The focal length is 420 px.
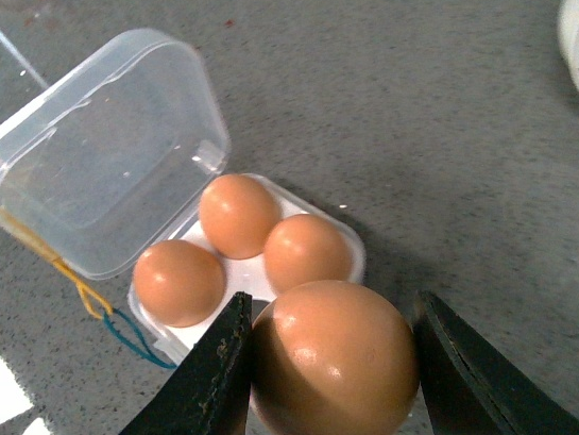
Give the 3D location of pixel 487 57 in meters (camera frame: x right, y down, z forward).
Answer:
(0.145, -0.117, 0.306)

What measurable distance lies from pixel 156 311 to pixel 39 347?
0.373ft

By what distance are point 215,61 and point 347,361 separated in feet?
1.154

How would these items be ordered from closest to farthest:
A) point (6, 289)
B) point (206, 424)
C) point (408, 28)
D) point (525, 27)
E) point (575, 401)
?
point (206, 424), point (575, 401), point (6, 289), point (525, 27), point (408, 28)

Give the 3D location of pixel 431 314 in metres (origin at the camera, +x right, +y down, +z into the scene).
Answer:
(0.029, 0.020, 0.088)

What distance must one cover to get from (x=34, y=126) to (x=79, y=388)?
0.159 metres

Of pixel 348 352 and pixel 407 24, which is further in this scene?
pixel 407 24

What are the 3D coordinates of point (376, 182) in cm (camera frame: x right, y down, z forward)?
(5.5, -2.2, 26.9)

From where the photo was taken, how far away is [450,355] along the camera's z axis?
0.077m

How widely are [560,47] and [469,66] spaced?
62 mm

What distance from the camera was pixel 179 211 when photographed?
0.797 feet

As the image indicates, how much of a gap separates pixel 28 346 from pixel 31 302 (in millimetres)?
31

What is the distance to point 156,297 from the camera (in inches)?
7.67

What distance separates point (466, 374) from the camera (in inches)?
2.86

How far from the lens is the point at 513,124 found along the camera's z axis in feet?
0.881

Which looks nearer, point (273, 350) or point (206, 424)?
point (206, 424)

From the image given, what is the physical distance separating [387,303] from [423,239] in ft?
0.496

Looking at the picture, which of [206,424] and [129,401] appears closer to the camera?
[206,424]

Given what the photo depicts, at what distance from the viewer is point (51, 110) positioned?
15.0 centimetres

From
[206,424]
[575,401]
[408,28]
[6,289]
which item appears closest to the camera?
[206,424]

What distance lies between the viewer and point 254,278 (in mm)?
218

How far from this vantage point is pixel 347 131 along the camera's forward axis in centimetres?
29.8

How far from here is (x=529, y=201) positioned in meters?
0.238
